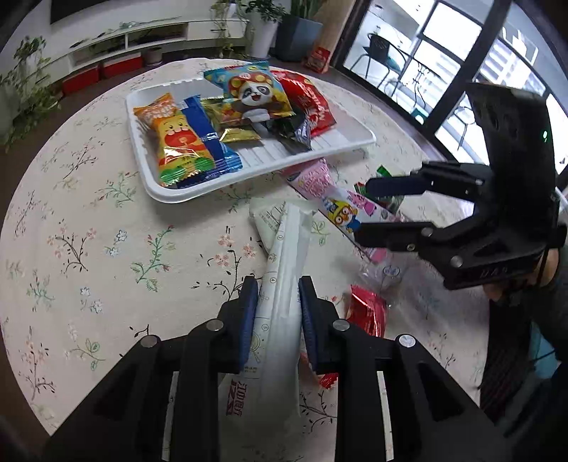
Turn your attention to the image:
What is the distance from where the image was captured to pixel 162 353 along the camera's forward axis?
0.201ft

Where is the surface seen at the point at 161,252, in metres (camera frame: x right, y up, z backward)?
(-0.092, -0.021, -0.156)

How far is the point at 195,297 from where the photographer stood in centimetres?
14.7

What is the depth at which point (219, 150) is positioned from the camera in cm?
19.1

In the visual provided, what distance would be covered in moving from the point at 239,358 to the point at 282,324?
3.8 cm

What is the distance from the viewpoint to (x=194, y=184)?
18.3cm

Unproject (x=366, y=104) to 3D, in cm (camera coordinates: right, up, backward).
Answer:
(19.9, 26.9, -40.7)

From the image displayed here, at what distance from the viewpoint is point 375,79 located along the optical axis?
246.1 cm

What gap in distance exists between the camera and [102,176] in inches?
6.66

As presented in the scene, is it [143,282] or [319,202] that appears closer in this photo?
[143,282]

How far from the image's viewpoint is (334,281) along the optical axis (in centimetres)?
17.8

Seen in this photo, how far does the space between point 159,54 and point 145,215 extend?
246.7cm

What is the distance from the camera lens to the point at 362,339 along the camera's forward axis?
0.067 meters

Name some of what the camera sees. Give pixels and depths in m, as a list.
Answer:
- long white packet (284,270): 0.119 m

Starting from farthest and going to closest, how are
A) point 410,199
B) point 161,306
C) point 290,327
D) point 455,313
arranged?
1. point 410,199
2. point 455,313
3. point 161,306
4. point 290,327

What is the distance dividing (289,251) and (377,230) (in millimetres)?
69

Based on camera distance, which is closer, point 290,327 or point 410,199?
point 290,327

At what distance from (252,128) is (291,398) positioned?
0.254 meters
